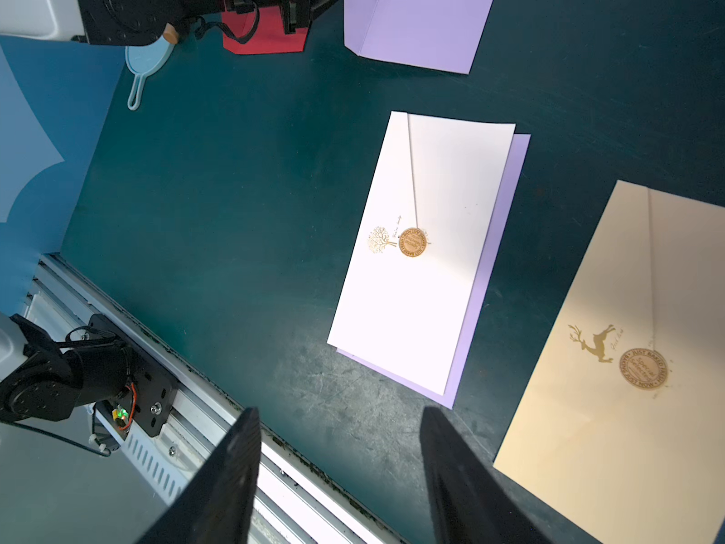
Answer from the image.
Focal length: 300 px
Prompt: Which direction, left or right as seen in the image, should the white envelope located at x=399, y=316 be nudged to get it closer to the round gold seal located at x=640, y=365?
Response: right

Prompt: After turning the printed photo 180 degrees, which side of the white envelope located at x=399, y=316 is the round gold seal on, right or left?
Response: left

Prompt: If a printer prints this photo starting from its top edge, which of the cream envelope located at x=635, y=458 or the round gold seal gets printed first?
Response: the round gold seal

Prompt: If the gripper's lateral error is its position minus the cream envelope located at x=635, y=458's, with rightward positive in the camera view, is that error positive or negative?
Response: negative

Prompt: To hold on to the cream envelope located at x=635, y=458 for as long as possible while panning, which way should the camera go, left or right?
Response: right

